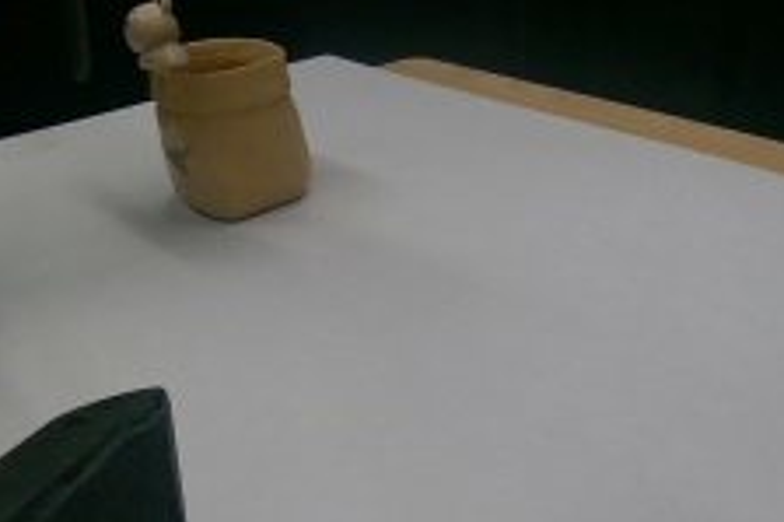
1. Judging by the image, how wide do you think the tan cup near column 229, row 110 is?
About 7.1 centimetres across.
2. What's the depth to the tan cup near column 229, row 110?
Its depth is about 38.0 centimetres.
